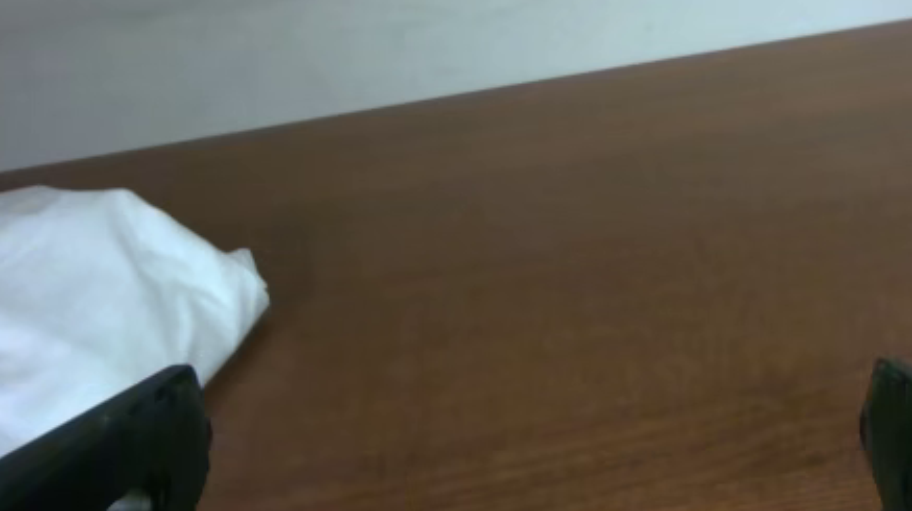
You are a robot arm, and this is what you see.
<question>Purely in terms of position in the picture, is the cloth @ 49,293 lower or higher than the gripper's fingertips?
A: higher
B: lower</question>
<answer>A</answer>
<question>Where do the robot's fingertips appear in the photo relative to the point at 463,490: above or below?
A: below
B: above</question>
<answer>B</answer>
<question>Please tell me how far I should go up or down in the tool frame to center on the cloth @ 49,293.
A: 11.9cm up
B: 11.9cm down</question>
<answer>B</answer>
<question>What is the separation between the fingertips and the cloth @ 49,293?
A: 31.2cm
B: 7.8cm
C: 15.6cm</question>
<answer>A</answer>
